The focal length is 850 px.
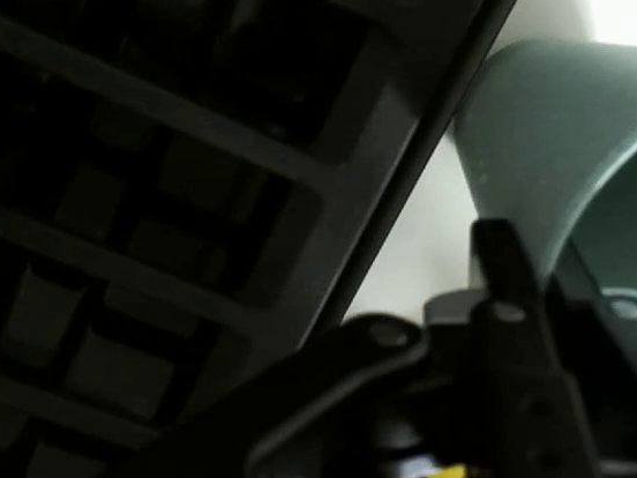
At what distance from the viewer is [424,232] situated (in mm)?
295

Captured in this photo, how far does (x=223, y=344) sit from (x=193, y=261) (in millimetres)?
38

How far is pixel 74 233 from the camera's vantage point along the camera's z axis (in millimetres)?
253

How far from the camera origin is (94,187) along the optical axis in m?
0.287

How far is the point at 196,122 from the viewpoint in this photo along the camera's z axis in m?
0.237

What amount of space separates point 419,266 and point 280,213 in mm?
65

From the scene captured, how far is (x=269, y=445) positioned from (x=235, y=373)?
174 mm

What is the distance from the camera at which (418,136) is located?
0.909 ft

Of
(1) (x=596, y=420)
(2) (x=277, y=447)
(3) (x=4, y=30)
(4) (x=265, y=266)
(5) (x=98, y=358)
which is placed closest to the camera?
(2) (x=277, y=447)

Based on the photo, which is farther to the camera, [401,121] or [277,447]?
[401,121]

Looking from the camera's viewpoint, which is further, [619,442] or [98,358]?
[98,358]

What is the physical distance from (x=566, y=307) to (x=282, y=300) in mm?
138

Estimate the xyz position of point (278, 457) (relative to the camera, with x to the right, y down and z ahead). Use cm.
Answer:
(-0.4, 2.5, 9.8)

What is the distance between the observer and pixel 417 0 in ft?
0.753

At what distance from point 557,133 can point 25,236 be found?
0.154m

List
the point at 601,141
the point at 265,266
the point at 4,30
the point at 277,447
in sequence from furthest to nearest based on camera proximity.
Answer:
the point at 265,266, the point at 4,30, the point at 601,141, the point at 277,447

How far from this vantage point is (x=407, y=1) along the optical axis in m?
0.229

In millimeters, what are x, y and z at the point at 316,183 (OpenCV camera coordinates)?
(0, -17, 248)

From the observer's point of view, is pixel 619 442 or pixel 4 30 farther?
pixel 4 30

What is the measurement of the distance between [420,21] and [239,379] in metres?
0.124

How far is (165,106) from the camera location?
0.769 ft

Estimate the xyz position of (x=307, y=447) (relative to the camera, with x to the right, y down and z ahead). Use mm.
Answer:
(-1, 25, 102)

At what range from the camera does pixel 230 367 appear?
0.271 meters
